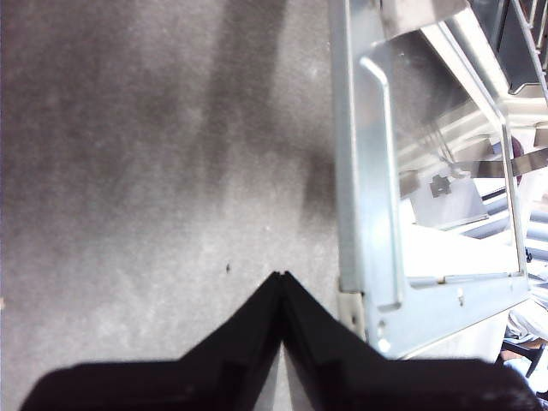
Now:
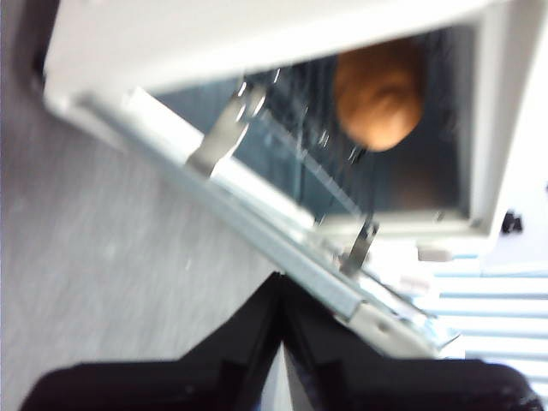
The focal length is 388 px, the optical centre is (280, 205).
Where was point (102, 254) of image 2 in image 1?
[301, 71]
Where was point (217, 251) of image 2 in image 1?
[397, 101]
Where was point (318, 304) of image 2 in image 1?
on the gripper
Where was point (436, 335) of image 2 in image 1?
moved
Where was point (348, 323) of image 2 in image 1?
moved
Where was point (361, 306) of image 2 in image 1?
moved
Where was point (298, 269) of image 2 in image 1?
moved
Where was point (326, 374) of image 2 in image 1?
on the gripper
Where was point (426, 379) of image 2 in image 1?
on the gripper
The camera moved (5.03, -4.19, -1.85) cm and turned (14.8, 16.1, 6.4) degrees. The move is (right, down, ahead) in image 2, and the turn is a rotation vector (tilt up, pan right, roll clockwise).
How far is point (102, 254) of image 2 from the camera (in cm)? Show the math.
In image 1: (301, 71)
Lens distortion: small
Corrected for the turn = (301, 71) rotated by (-14.8, -16.1, -6.4) degrees = (182, 179)
Shift in x = 182 − 102 = 80 px
Pixels from centre = 182 − 280 = -98 px
Depth = (focal length × move right − pixels from centre × move ahead) ÷ shift = (388 × 5.03 − (-98) × (-1.85)) ÷ 80 = (1951.64 − 181.3) ÷ 80 = 1770.34 ÷ 80 = 22.1 cm
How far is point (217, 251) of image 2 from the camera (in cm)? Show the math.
In image 1: (397, 101)
Lens distortion: small
Corrected for the turn = (397, 101) rotated by (-14.8, -16.1, -6.4) degrees = (276, 200)
Shift in x = 276 − 217 = 59 px
Pixels from centre = 276 − 280 = -4 px
Depth = (focal length × move right − pixels from centre × move ahead) ÷ shift = (388 × 5.03 − (-4) × (-1.85)) ÷ 59 = (1951.64 − 7.4) ÷ 59 = 1944.24 ÷ 59 = 33.0 cm
